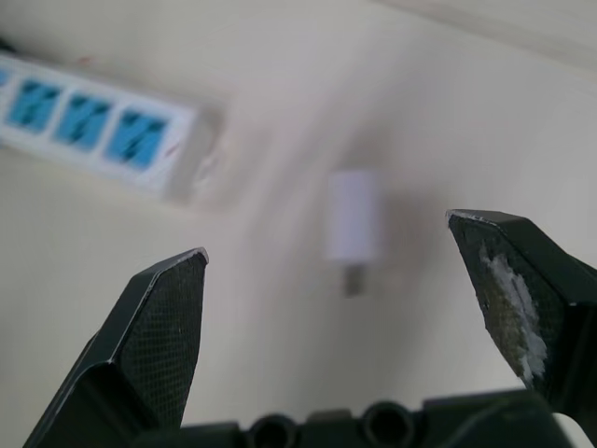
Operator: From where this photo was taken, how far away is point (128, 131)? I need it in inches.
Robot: 7.9 in
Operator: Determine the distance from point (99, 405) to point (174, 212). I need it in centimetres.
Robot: 15.7 cm
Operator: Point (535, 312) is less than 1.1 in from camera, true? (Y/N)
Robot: N
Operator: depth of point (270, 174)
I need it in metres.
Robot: 0.209 m
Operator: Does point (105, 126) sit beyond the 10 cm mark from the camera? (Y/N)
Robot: Y
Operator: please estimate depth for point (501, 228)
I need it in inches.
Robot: 3.0 in
